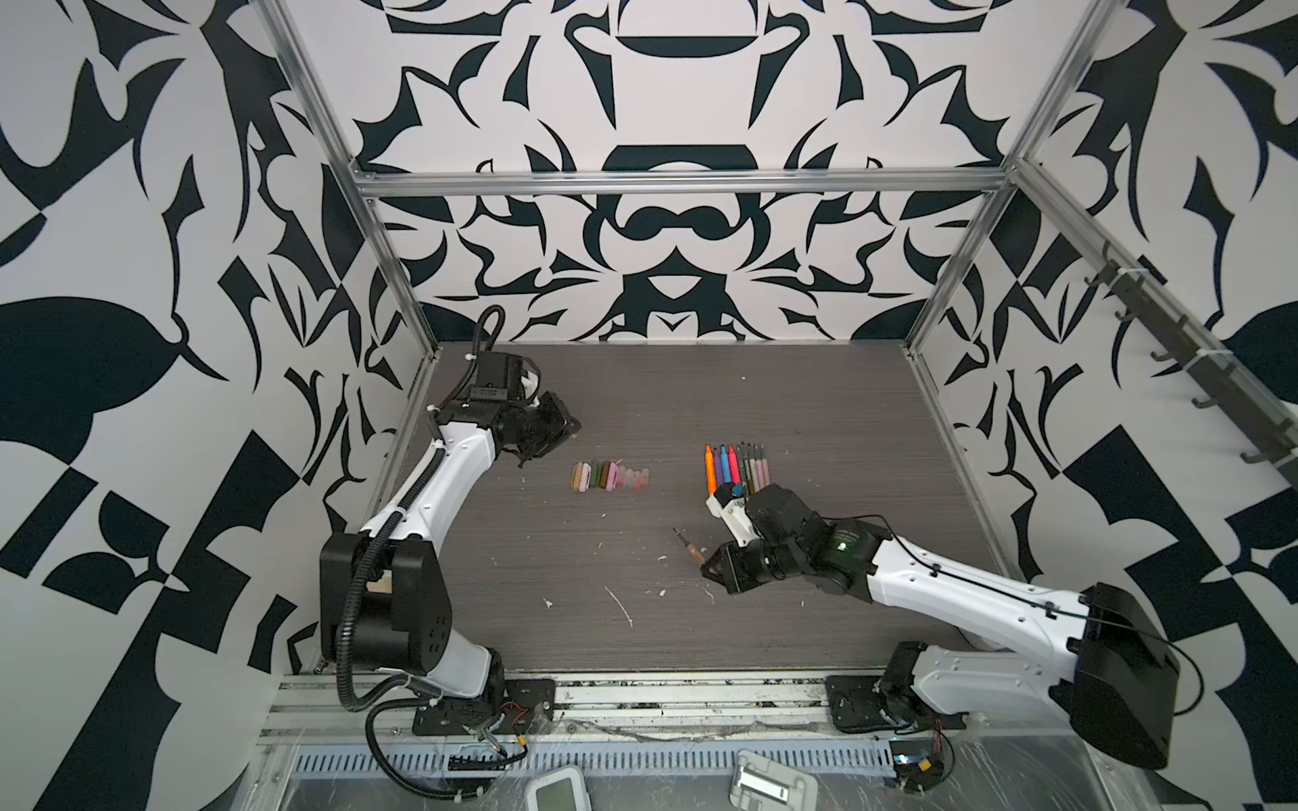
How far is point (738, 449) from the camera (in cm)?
103.5
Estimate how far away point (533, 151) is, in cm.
92.1
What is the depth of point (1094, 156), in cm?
78.3
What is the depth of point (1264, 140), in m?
0.56
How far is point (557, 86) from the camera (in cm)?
84.0
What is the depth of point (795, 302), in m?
1.19
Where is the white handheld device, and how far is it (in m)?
(564, 789), 0.653 m
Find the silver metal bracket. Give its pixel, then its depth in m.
(760, 782), 0.678 m
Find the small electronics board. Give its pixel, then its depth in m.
(919, 765), 0.710 m
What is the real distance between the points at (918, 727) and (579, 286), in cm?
97.4
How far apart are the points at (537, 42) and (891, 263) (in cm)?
81.2
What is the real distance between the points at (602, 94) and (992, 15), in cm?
60.2
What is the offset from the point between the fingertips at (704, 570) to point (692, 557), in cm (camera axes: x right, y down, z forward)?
-1.7, -1.6, 1.1
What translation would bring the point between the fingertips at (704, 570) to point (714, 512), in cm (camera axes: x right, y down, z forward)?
1.2, -9.7, -3.5
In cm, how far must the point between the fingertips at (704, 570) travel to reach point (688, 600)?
10.9
